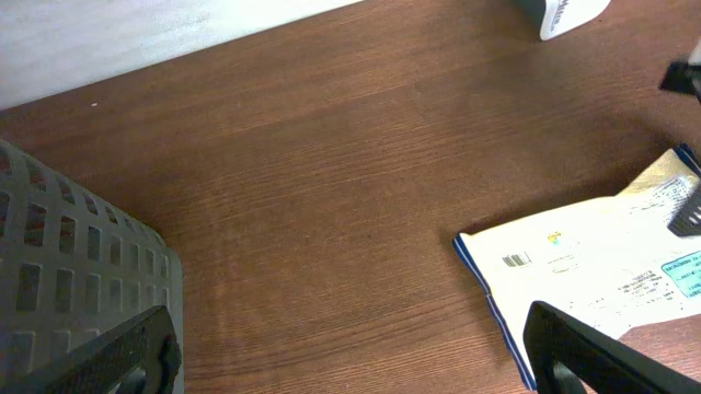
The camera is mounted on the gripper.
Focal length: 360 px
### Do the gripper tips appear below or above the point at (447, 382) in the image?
Above

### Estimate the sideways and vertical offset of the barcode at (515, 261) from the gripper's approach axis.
14.7 cm right, then 11.9 cm down

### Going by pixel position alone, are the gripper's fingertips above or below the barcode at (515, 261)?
Below

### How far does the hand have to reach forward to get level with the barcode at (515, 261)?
Approximately 19.0 cm

